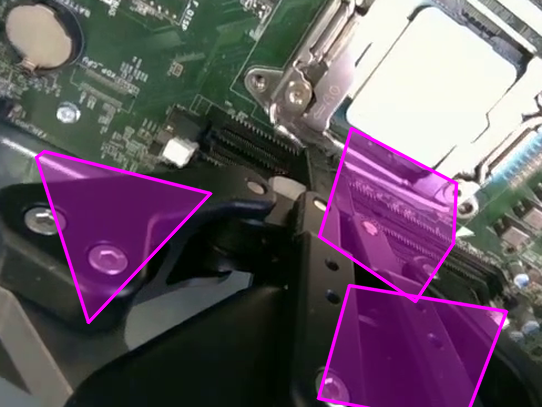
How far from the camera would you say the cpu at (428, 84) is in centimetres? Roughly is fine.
14 cm or so.
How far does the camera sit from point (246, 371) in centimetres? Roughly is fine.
Estimated at 7 cm.
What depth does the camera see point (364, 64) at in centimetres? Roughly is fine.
About 13 cm from the camera.
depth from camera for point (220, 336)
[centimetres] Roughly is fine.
It's about 7 cm away.
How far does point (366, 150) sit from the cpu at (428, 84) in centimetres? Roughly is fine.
Around 3 cm, point to point.
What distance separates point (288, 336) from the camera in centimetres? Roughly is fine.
I'd say 7 cm.
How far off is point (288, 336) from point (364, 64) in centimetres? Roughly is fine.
Just about 9 cm.
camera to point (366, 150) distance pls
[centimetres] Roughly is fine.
Looks like 16 cm.
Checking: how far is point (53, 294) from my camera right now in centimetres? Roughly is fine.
Estimated at 7 cm.
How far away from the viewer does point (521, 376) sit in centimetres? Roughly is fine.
9 cm from the camera.
